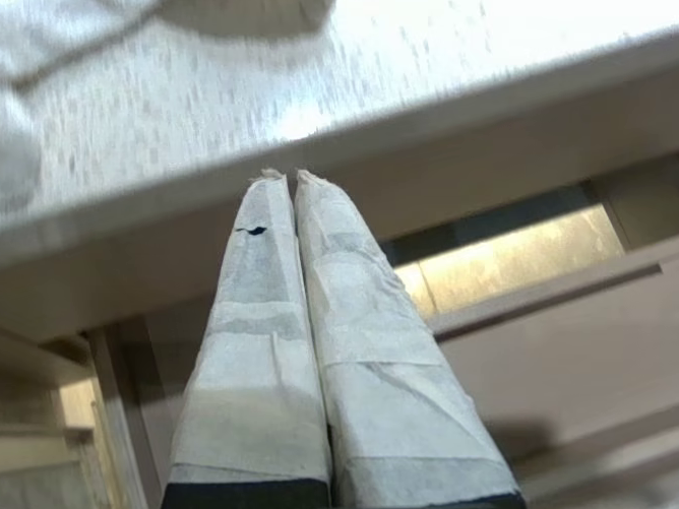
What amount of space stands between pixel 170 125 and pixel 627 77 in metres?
0.205

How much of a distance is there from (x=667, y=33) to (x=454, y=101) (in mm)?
93

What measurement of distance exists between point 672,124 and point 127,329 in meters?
0.597

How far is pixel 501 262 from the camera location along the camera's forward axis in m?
0.910

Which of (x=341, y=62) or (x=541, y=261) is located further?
(x=541, y=261)

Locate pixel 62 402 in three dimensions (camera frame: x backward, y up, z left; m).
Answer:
(-0.798, -0.192, 0.355)

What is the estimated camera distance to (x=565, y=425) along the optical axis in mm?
835

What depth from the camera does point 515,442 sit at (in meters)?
0.823

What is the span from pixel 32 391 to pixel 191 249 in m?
0.392

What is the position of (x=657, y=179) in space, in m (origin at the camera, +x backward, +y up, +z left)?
(-0.822, 0.088, -0.362)

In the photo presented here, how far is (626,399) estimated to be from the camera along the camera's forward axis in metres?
0.853

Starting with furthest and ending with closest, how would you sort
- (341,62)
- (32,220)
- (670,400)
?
(670,400) > (341,62) > (32,220)

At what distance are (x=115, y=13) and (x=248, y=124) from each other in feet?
0.222

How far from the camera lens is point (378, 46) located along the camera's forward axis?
0.262m

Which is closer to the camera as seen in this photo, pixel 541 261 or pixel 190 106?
pixel 190 106

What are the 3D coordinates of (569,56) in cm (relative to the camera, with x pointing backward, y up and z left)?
(-27.4, 7.9, -9.0)

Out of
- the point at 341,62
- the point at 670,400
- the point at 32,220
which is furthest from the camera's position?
the point at 670,400

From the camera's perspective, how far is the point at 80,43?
0.770 feet

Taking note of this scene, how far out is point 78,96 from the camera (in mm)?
237

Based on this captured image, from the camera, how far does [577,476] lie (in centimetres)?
68.3

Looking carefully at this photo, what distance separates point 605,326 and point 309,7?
0.726 metres

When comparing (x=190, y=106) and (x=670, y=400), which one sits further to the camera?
(x=670, y=400)

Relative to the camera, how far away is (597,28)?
279 millimetres
